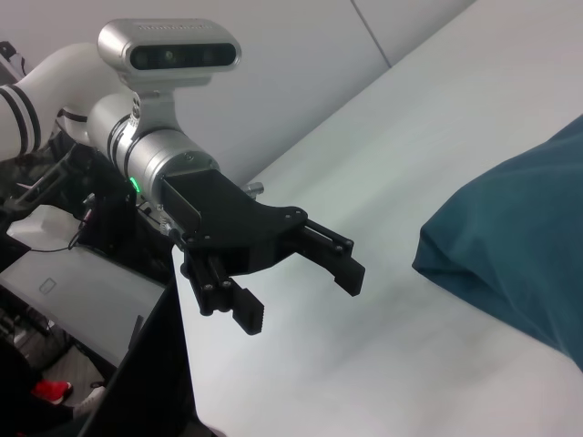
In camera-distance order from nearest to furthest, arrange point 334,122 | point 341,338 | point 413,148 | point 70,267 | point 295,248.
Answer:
point 295,248 → point 341,338 → point 413,148 → point 334,122 → point 70,267

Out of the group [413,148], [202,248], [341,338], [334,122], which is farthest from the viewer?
[334,122]

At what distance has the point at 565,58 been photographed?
1.713 ft

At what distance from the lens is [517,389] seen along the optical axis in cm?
29.7

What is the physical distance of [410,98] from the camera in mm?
679

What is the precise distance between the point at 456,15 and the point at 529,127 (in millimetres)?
415

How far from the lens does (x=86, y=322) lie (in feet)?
6.674

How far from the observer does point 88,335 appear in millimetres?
2025

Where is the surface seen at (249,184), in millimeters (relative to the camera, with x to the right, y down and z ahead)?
(-72, -56, 830)

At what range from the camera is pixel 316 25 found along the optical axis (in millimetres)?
800

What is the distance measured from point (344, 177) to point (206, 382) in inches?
10.74

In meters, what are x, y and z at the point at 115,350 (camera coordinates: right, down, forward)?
(-0.659, 0.472, 2.020)

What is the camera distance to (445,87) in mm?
639

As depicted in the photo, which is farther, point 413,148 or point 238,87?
point 238,87

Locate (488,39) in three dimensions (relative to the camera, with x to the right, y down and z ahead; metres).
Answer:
(0.229, -0.217, 0.664)

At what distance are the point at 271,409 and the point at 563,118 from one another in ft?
1.070

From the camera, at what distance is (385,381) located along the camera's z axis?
0.358 meters

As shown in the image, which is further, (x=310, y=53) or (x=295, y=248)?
(x=310, y=53)

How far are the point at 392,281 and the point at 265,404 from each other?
134 millimetres

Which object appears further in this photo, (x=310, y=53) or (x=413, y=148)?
(x=310, y=53)

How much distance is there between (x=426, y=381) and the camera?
0.338m

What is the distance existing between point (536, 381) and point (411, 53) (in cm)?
60.1

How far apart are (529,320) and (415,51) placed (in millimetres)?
566
